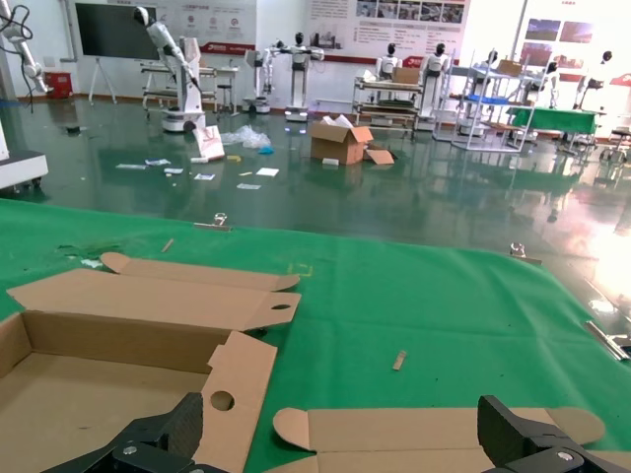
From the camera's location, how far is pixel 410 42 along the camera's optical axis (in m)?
5.269

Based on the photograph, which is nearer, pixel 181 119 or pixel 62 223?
pixel 62 223

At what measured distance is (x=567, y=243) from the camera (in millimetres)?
2614

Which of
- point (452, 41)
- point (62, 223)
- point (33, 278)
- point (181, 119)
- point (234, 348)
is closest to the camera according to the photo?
point (234, 348)

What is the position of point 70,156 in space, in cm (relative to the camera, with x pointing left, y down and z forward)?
(228.6, -76.8, 353.9)

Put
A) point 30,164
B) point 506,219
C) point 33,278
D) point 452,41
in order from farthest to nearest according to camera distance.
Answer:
point 452,41 → point 506,219 → point 30,164 → point 33,278

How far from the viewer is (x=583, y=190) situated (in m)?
3.734

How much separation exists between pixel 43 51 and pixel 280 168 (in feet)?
13.197

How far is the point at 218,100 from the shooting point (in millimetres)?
5638

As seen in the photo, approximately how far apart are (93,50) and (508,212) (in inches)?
217.08

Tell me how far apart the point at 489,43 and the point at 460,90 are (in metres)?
0.651

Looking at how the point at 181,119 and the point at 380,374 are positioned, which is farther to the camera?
the point at 181,119

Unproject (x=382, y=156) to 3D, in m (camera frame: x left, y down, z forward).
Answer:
(-0.697, -0.898, 4.186)

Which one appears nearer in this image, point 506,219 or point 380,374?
point 380,374

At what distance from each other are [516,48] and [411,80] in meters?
1.364

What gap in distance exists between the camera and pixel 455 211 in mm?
3076

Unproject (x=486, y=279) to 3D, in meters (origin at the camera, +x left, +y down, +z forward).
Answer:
(-0.276, 0.066, 0.629)

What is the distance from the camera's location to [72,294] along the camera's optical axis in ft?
1.493

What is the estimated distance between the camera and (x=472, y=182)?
3.754 metres

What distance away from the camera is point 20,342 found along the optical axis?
0.399 meters

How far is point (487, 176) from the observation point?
3.937 m

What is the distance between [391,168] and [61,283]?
3775 mm

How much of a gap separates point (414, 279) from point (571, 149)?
578.1 centimetres
